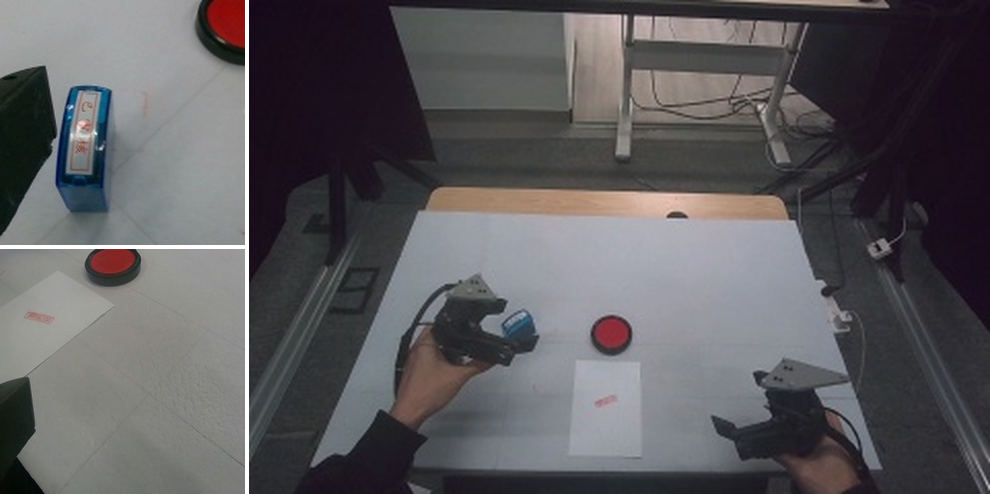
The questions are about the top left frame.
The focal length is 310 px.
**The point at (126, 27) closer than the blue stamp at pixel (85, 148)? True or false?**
false

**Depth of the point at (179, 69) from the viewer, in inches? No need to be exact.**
In this image, the depth of the point at (179, 69) is roughly 9 inches.

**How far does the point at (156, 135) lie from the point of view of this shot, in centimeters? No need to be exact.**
The camera sees the point at (156, 135) at a depth of 19 centimeters.

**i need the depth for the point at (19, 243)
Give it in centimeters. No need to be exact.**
Looking through the camera, the point at (19, 243) is about 17 centimeters away.

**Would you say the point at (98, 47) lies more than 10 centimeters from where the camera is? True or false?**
true

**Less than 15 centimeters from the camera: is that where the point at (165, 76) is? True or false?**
false

